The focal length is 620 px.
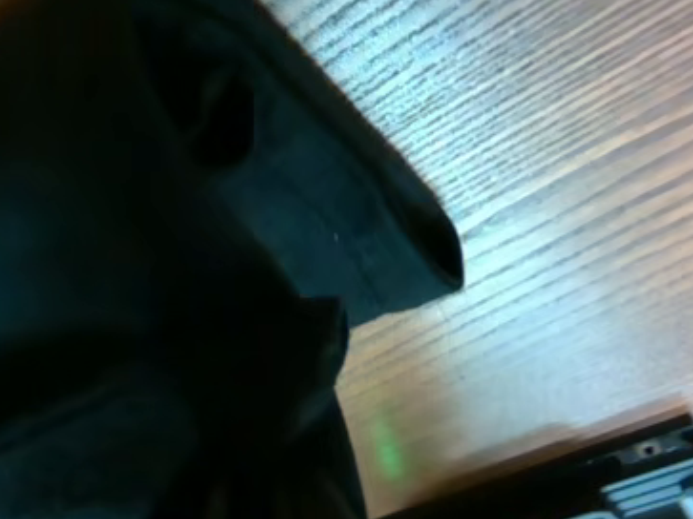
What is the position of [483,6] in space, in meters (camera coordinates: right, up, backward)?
(0.026, 0.050, -0.125)

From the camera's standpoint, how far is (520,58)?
137 millimetres

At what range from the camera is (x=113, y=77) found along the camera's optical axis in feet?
0.358

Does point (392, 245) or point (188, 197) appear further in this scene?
point (392, 245)

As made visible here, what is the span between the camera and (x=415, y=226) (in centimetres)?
16.1

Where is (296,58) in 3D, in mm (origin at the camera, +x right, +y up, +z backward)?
(-10, 40, -121)

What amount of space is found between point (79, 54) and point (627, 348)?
0.222 meters

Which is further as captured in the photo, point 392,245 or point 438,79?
point 392,245

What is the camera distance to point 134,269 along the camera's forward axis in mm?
141

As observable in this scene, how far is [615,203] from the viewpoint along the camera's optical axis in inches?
7.16

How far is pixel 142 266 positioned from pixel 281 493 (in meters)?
0.083

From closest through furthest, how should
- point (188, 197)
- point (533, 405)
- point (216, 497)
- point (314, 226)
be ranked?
point (216, 497)
point (188, 197)
point (314, 226)
point (533, 405)

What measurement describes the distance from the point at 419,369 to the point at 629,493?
0.160 m

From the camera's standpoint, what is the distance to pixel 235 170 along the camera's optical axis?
0.435 ft

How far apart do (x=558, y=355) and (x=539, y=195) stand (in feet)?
0.309

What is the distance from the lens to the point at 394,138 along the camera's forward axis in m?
0.146

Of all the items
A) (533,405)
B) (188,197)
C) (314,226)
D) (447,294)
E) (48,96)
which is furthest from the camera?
(533,405)

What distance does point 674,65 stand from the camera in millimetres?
148

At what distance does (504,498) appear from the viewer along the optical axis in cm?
34.0

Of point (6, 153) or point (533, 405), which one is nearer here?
point (6, 153)

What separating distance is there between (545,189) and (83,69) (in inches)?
4.70

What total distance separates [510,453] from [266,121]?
0.790 ft

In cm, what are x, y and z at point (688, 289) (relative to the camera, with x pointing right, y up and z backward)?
(11.2, -0.9, -22.6)
